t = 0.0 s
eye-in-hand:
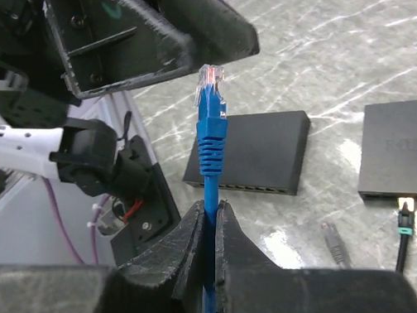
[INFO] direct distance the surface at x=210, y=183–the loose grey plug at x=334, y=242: 10 inches
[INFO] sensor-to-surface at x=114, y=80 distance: 7 inches
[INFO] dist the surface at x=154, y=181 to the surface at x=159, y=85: 9 inches
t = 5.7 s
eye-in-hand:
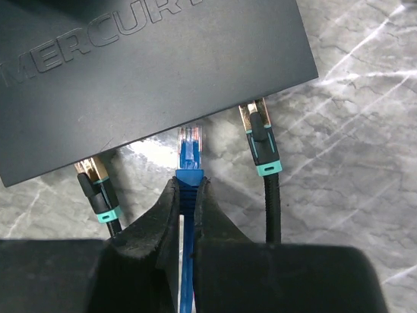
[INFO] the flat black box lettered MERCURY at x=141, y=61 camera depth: 5 inches
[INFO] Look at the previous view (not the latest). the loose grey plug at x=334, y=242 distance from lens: 13 inches
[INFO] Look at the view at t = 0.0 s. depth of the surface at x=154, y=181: 20 inches
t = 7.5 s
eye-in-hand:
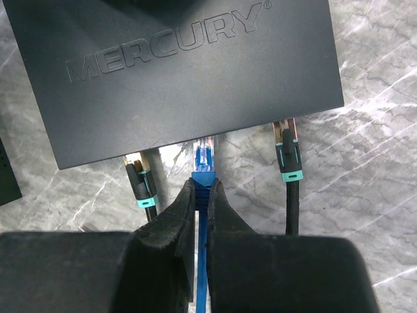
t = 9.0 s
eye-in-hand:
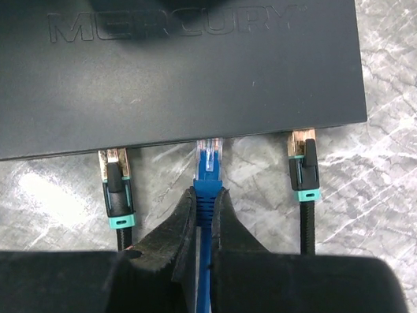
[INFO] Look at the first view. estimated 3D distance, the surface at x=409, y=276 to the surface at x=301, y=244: 4 inches
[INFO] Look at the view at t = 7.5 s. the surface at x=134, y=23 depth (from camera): 5 inches
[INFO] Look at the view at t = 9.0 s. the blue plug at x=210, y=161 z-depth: 6 inches
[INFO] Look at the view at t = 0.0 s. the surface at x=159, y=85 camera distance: 25 inches
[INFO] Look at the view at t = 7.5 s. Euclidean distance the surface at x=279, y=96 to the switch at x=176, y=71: 2 inches
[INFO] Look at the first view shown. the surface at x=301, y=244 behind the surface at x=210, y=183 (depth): 8 inches
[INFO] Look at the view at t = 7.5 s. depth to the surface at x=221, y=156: 6 inches
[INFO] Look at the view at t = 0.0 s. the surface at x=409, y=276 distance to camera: 11 inches
